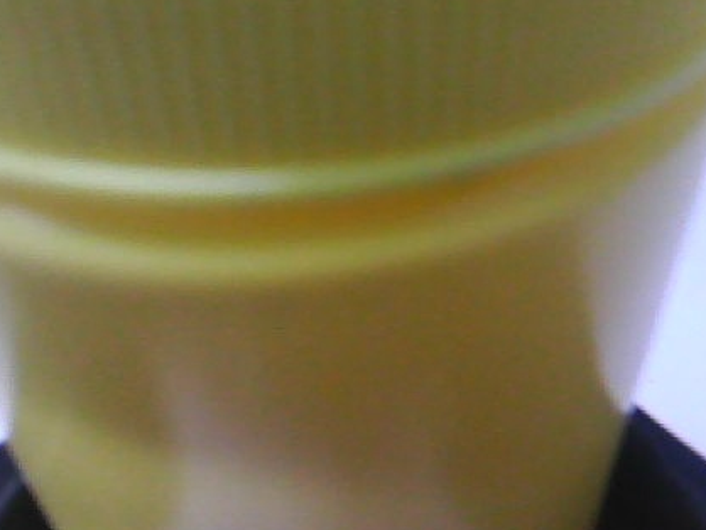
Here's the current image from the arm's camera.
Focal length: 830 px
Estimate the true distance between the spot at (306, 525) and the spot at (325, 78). My estimate is 35mm.
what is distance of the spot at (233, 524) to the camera About 66mm from the camera.
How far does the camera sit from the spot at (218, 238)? Around 67mm.
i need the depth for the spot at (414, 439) Estimated at 66mm.
